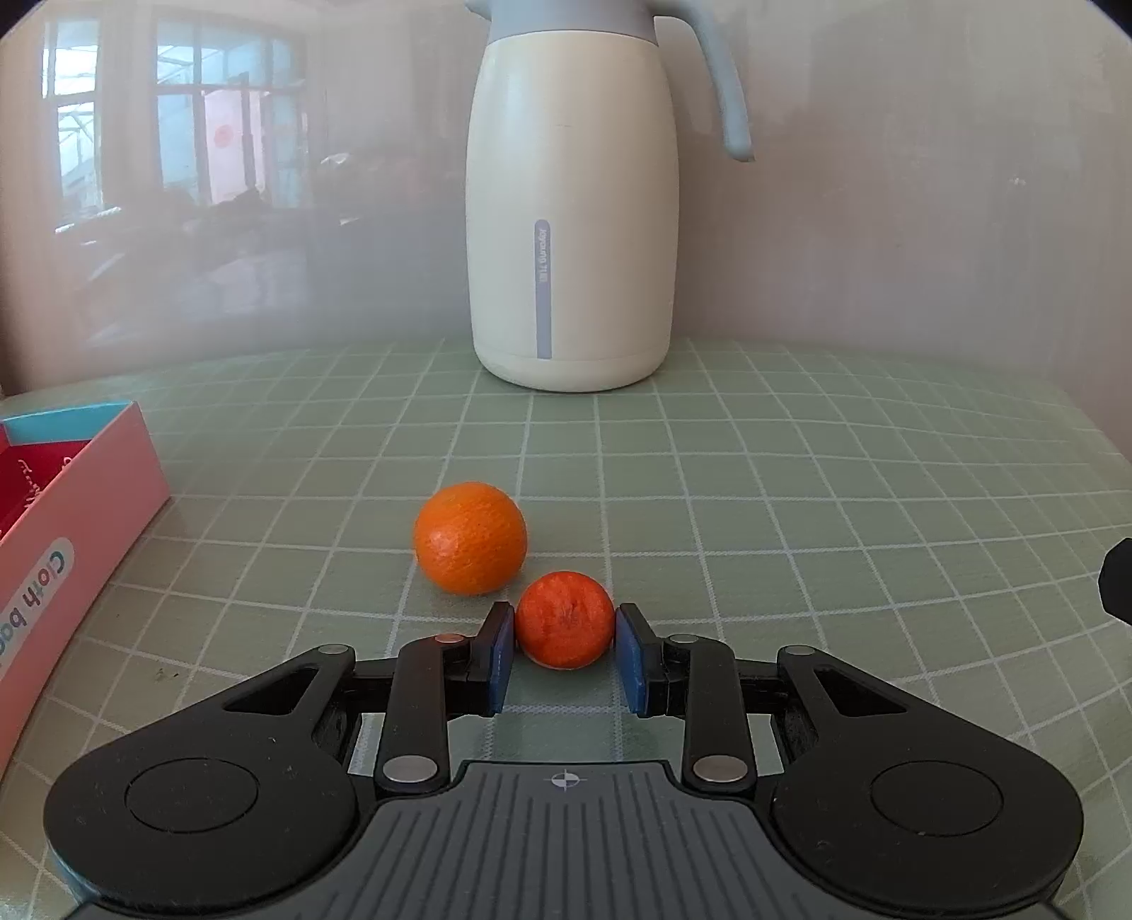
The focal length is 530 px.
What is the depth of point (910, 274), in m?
0.361
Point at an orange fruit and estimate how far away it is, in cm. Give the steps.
Location: (469, 531)
Edges: (414, 550), (525, 527)
Size in the image = sqrt((525 - 414)**2 + (550 - 527)**2) = 113 px
Real size ~ 3.8 cm
Depth = focal length * real size / size in the image = 530 * 3.8 / 113 = 17.8 cm
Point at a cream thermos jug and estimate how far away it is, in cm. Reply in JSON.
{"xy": [572, 132], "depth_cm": 22.3}
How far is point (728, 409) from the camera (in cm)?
29.3
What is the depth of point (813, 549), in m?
0.200
